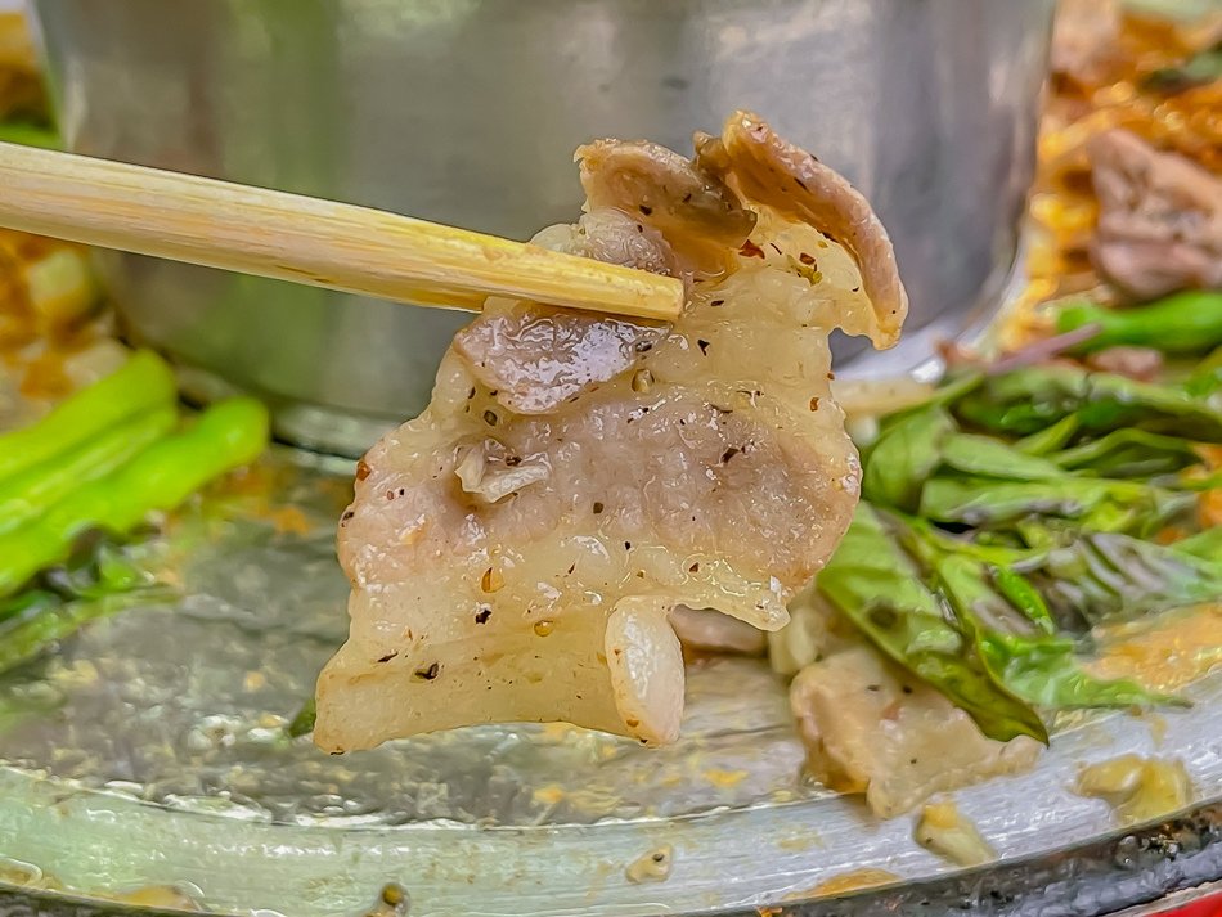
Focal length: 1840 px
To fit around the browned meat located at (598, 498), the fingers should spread 4 cm.
